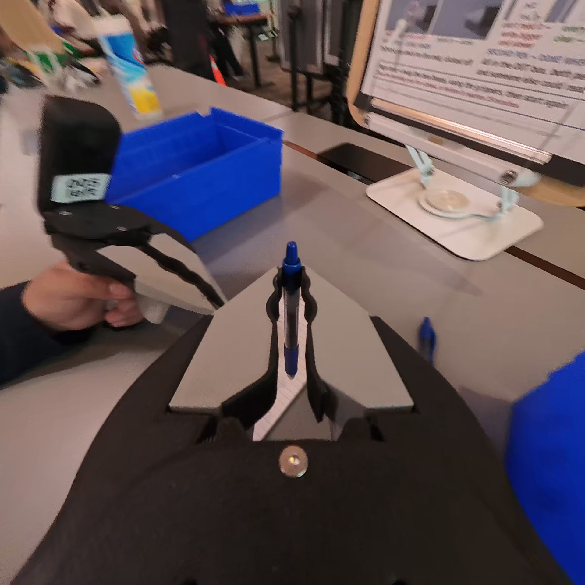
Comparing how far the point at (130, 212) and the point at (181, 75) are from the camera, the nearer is the point at (130, 212).
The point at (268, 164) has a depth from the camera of 394 millimetres.
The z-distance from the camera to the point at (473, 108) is 244 millimetres.
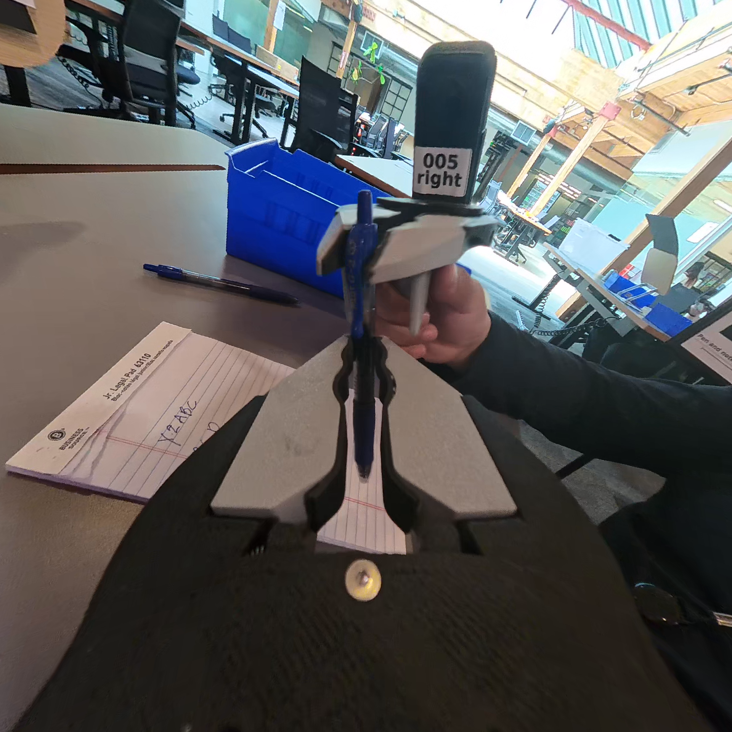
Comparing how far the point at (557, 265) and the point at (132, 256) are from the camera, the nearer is the point at (132, 256).
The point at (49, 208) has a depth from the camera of 285 millimetres.
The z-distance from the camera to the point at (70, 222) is 284 millimetres.
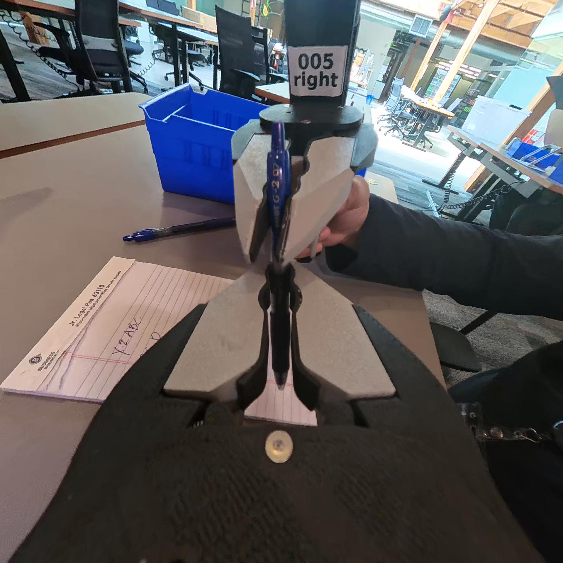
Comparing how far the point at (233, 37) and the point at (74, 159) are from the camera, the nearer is the point at (74, 159).
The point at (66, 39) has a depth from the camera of 1864 millimetres.
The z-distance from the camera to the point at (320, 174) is 115 millimetres.
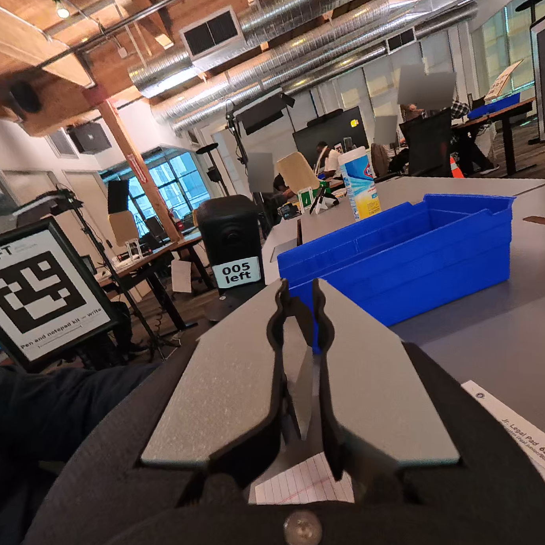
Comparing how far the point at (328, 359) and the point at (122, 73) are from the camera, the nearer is the point at (328, 359).
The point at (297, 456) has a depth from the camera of 258 millimetres.
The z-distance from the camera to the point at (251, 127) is 1778 millimetres.
